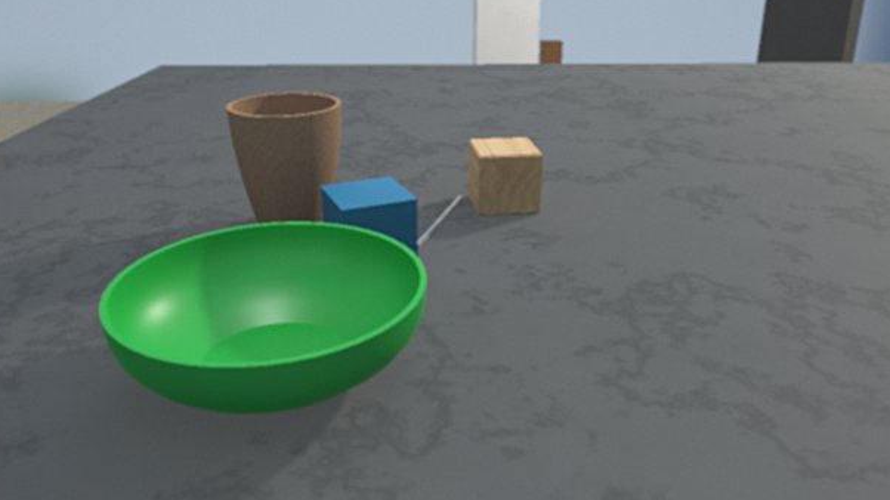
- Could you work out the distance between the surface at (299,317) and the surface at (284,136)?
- About 10.5 cm
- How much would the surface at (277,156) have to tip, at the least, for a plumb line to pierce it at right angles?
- About 83 deg
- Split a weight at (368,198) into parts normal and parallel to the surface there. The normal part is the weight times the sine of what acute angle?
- About 89 deg
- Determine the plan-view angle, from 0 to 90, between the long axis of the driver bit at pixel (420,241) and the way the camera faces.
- About 18 deg
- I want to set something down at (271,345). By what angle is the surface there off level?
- About 0 deg
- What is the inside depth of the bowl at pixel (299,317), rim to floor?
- About 3.4 cm
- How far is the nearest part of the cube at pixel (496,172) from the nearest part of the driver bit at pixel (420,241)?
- About 0.4 cm
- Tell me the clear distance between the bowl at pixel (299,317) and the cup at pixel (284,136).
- About 6.3 cm
